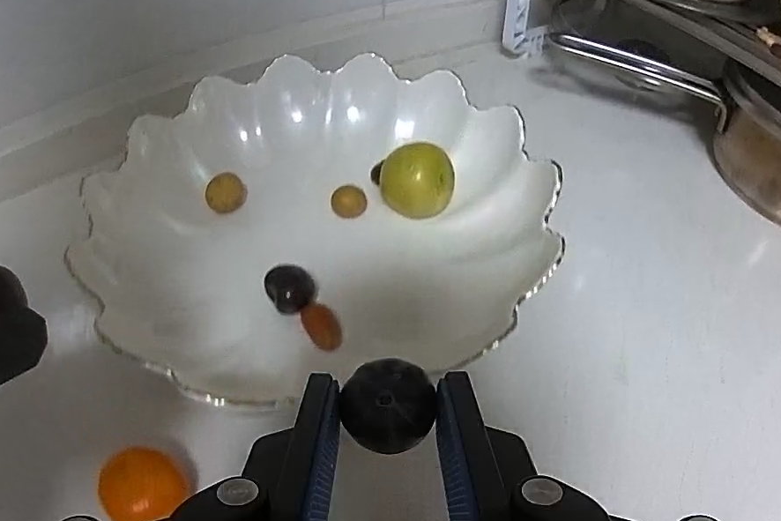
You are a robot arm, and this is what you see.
From the image, the width of the dark fruit at x=390, y=398 is estimated at 0.022 m.
The z-distance from the camera to the dark fruit at x=390, y=398 is 0.115 m.
